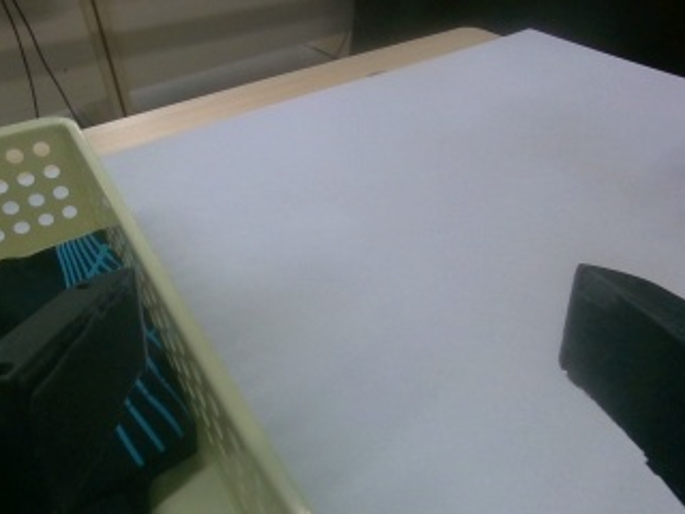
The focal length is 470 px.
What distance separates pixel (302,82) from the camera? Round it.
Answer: About 55 centimeters from the camera.
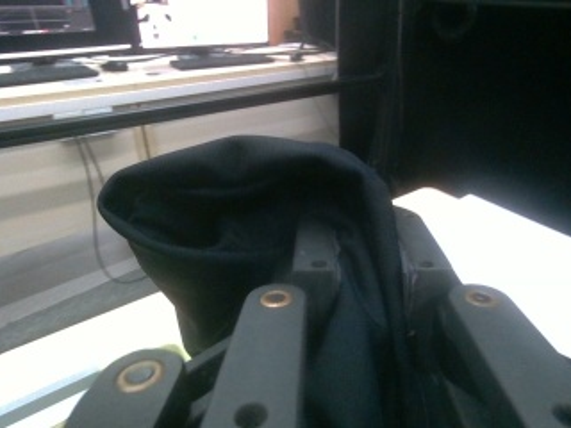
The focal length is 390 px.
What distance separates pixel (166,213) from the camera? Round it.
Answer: About 12 centimeters from the camera.
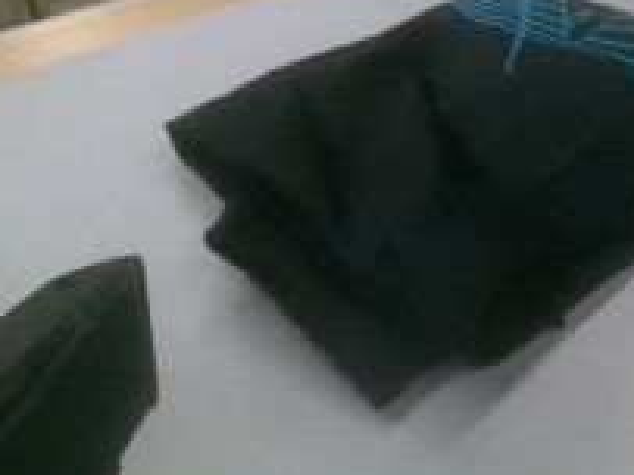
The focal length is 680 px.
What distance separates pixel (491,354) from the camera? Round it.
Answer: About 19 centimeters from the camera.
